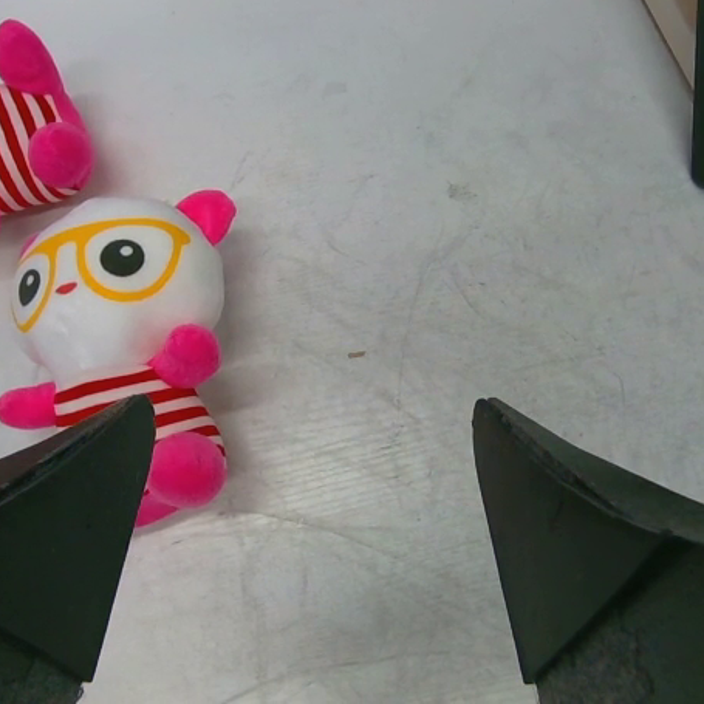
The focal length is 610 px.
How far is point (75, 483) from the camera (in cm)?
10.5
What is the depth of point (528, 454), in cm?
10.6
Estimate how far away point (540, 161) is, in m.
0.405
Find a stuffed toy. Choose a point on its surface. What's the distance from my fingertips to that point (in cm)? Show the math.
Where the fingertips would meet: pixel (315, 409), depth ≈ 14.9 cm
Stuffed toy: pixel (119, 287), depth ≈ 30.5 cm
Ahead = object depth − fingertip depth = 30.5 − 14.9 = 15.6 cm
Right of the fingertips ≈ -10.3 cm
Down from the fingertips ≈ -4.3 cm
Total distance = √(ahead² + right² + down²) = √(15.6² + (-10.3)² + (-4.3)²) = 19.2 cm
